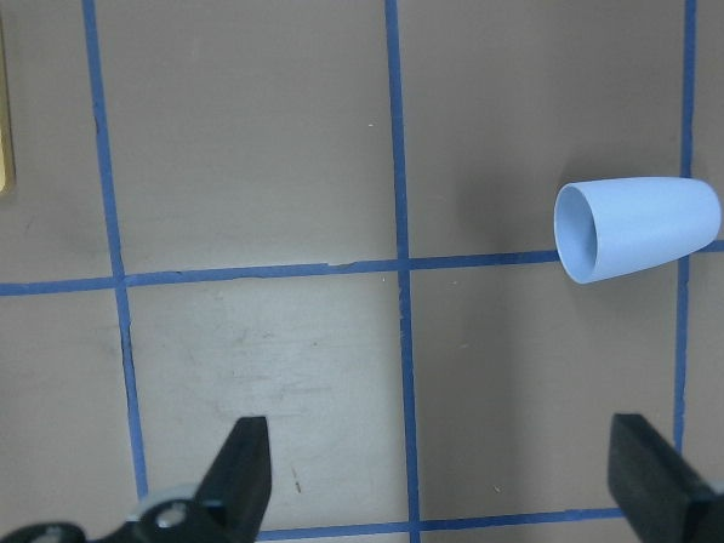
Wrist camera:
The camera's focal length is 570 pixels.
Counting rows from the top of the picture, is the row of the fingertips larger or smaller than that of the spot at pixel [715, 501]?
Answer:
The row number is smaller for the fingertips.
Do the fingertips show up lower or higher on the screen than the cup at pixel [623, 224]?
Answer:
The fingertips are lower in the photo.
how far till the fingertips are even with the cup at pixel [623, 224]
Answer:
Close to 27.3 centimeters.
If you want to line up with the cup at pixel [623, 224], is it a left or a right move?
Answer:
Looks like right.
